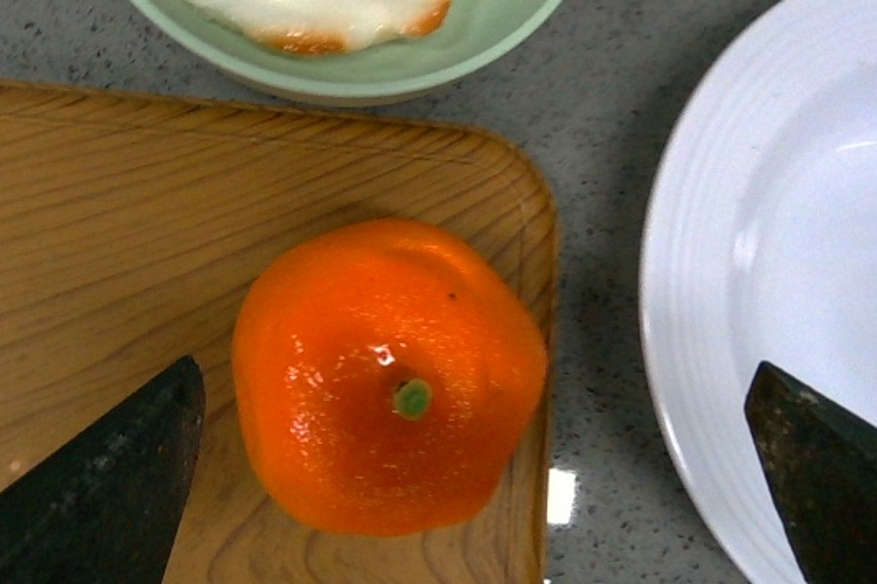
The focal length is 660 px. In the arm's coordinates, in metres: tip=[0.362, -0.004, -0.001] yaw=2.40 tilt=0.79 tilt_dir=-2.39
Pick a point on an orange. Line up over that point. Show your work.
Orange: pixel (391, 372)
Where the gripper would land: (442, 397)
Offset right in the image ≈ -0.010 m
Offset up in the image ≈ 0.005 m
Image right, in the arm's axes = (cos(yaw), sin(yaw)) = (cos(2.40), sin(2.40)) = (-0.737, 0.675)
Image up, in the arm's axes = (-sin(yaw), cos(yaw)) = (-0.675, -0.737)
Move = offset right · image right + offset up · image up = -0.010 · (-0.737, 0.675) + 0.005 · (-0.675, -0.737) = (0.004, -0.010) m
Goal = tip + move = (0.362, -0.004) + (0.004, -0.010) = (0.366, -0.014) m
Length of the move = √(0.004² + (-0.010)²) = 0.011 m
Already lined up (within 0.02 m)? 0.011 < 0.02, so yes
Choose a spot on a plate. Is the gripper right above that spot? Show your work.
Plate: pixel (805, 221)
Where the gripper would land: (442, 397)
Offset right in the image ≈ 0.134 m
Offset up in the image ≈ 0.066 m
Image right, in the arm's axes = (cos(yaw), sin(yaw)) = (cos(2.40), sin(2.40)) = (-0.737, 0.675)
Image up, in the arm's axes = (-sin(yaw), cos(yaw)) = (-0.675, -0.737)
Move = offset right · image right + offset up · image up = 0.134 · (-0.737, 0.675) + 0.066 · (-0.675, -0.737) = (-0.143, 0.042) m
Goal = tip + move = (0.362, -0.004) + (-0.143, 0.042) = (0.219, 0.038) m
Length of the move = √((-0.143)² + 0.042²) = 0.149 m
Lined up (within 0.02 m)? 0.149 ≥ 0.02, so no
